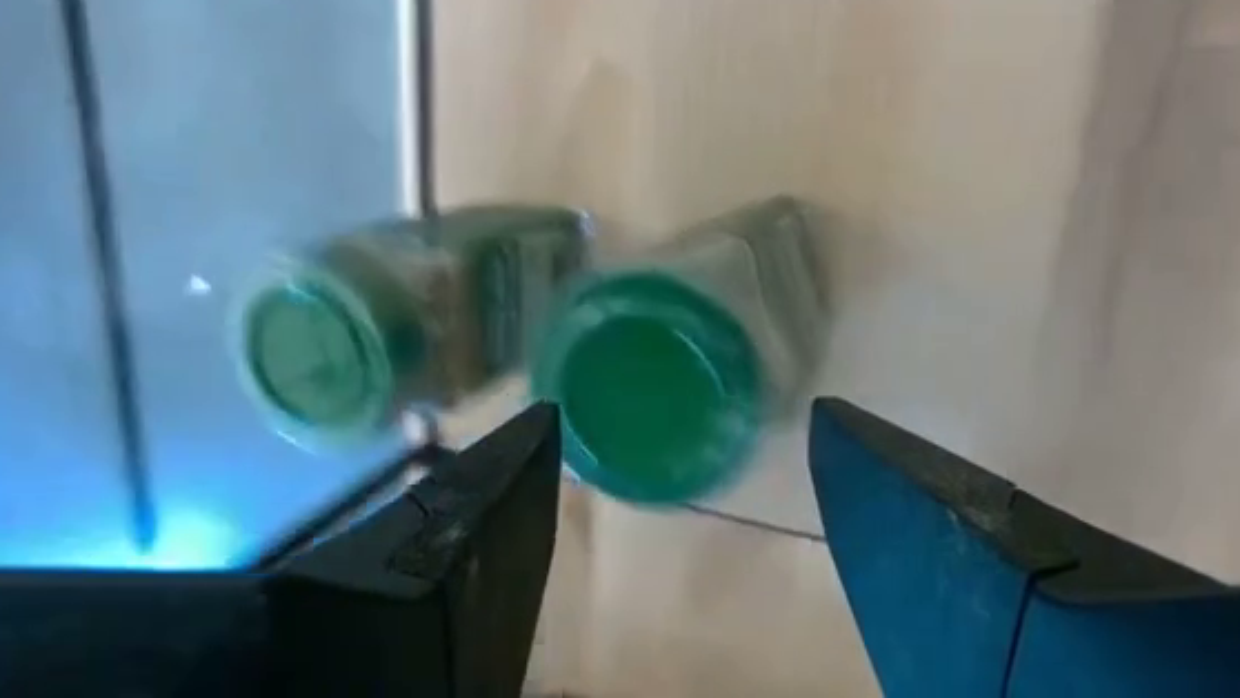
Input: How broad is the green lid located at x=647, y=372?
Output: 4.1 centimeters
Input: How far does the green lid located at x=647, y=372 lie from the point of view of this shot?
Output: 12.7 centimeters
Input: What distance separates the green-lidded jar located at x=385, y=318 from the camera?
Output: 14.3 centimeters
